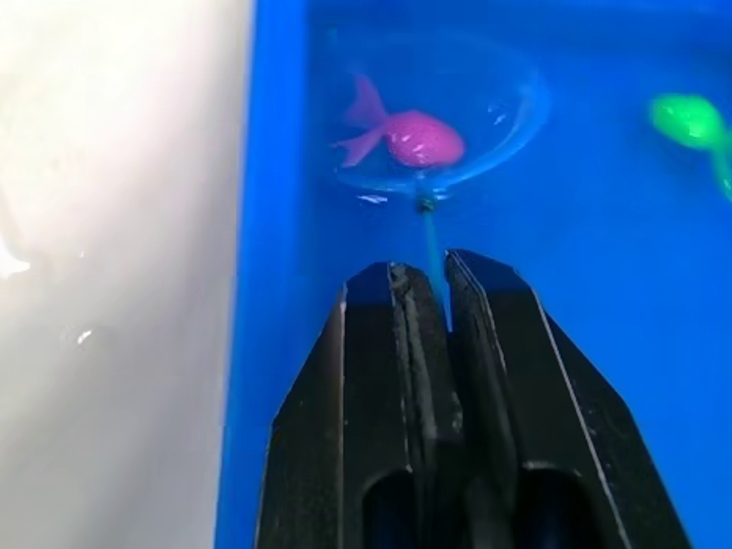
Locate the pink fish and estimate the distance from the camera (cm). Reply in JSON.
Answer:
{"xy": [411, 136], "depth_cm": 17.8}

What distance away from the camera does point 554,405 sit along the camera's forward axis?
62 mm

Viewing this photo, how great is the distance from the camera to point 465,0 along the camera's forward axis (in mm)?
202

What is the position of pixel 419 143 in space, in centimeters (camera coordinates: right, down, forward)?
(1.6, -3.8, 17.7)

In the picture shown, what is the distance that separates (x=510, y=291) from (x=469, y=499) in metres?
0.02

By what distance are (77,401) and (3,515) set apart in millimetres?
33

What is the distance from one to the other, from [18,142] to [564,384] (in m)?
0.20

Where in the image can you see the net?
[435, 109]

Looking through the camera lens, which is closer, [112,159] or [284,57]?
[284,57]

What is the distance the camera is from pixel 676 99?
198mm

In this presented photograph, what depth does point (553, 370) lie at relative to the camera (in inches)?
2.55

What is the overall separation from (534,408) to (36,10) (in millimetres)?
232

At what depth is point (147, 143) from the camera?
20.7 cm

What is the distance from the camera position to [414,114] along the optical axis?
0.600ft

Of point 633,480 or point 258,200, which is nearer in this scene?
point 633,480

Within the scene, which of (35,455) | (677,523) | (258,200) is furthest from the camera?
(35,455)

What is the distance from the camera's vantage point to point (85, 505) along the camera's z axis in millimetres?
173

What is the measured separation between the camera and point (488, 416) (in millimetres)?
64

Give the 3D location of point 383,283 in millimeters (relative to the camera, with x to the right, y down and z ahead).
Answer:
(2, 1, 80)
